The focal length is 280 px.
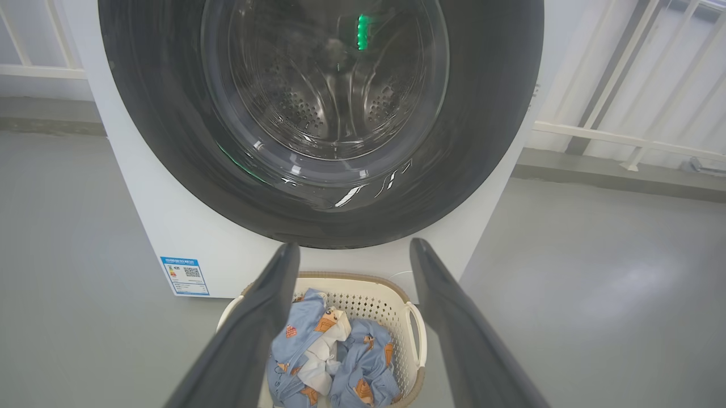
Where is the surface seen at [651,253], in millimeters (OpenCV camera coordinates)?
(979, 183, 916)

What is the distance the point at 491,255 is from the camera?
806mm

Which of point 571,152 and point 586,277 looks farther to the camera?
point 571,152

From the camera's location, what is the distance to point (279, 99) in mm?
398

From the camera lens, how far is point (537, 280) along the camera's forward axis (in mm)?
742

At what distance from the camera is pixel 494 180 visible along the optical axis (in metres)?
0.436

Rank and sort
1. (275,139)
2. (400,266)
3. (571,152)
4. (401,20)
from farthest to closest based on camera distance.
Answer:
(571,152) > (400,266) > (275,139) > (401,20)

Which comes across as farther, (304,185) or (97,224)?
(97,224)

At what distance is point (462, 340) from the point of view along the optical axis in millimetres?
72

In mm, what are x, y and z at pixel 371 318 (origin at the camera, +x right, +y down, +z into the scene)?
(16, 232, 541)

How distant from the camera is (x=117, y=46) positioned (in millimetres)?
282

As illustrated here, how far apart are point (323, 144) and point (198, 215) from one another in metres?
0.225

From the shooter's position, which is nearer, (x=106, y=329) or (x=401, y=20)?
(x=401, y=20)

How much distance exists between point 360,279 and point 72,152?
1.185 metres

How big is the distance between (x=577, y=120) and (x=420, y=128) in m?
1.318

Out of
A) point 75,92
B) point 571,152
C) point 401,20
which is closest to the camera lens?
point 401,20

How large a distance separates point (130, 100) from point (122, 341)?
42.9cm

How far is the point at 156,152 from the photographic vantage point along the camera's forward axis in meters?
0.348

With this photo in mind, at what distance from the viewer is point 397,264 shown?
530 mm

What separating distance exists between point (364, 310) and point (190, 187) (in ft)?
1.200

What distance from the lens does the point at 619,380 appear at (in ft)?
1.755

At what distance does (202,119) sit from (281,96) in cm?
10.8

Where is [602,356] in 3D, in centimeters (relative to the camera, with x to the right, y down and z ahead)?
(51.0, 33.6, 57.7)
